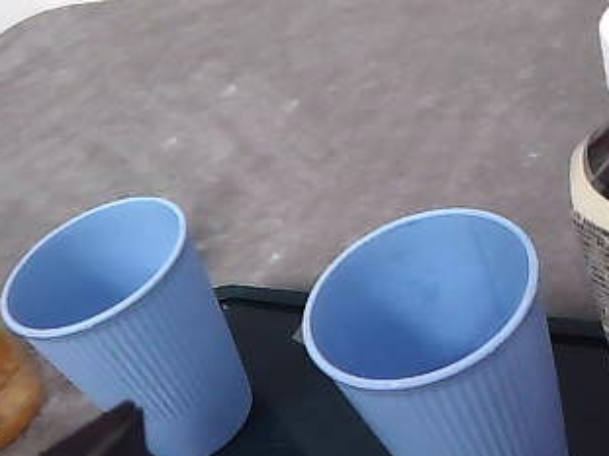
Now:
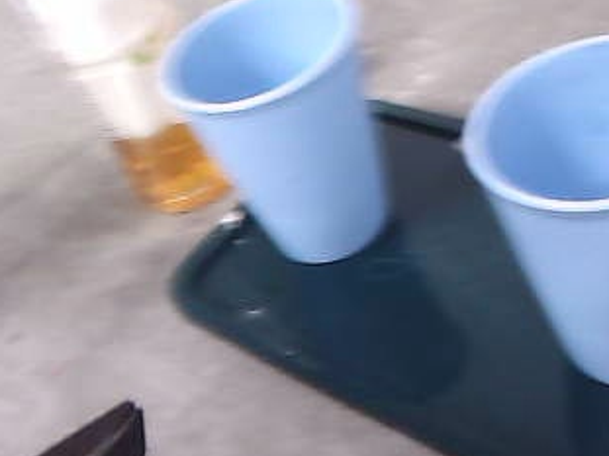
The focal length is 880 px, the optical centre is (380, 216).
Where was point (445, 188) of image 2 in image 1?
[306, 365]
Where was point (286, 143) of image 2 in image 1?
[138, 354]
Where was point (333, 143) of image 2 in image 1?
[186, 345]
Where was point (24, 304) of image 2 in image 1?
out of view
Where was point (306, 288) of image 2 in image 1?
out of view
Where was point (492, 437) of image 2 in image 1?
out of view
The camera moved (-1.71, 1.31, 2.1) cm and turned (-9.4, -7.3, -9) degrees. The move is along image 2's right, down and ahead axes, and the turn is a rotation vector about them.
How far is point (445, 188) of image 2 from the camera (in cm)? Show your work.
Match in image 1: (306, 365)
Lens distortion: small
Without the rotation = (306, 365) rotated by (9.4, 7.3, 9) degrees = (408, 215)
Parallax in x = 408 - 445 = -37 px
Pixels from centre = 408 - 380 = 28 px
Depth = (focal length * move right - pixels from centre * move ahead) / parallax = (880 * (-1.71) - 28 * 2.1) / (-37) = (-1504.8 - 58.8) / (-37) = -1563.6 / (-37) = 42.3 cm
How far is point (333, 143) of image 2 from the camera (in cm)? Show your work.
Match in image 1: (186, 345)
Lens distortion: small
Without the rotation = (186, 345) rotated by (9.4, 7.3, 9) degrees = (296, 177)
Parallax in x = 296 - 333 = -37 px
Pixels from centre = 296 - 380 = -84 px
Depth = (focal length * move right - pixels from centre * move ahead) / parallax = (880 * (-1.71) - (-84) * 2.1) / (-37) = (-1504.8 - (-176.4)) / (-37) = -1328.4 / (-37) = 35.9 cm
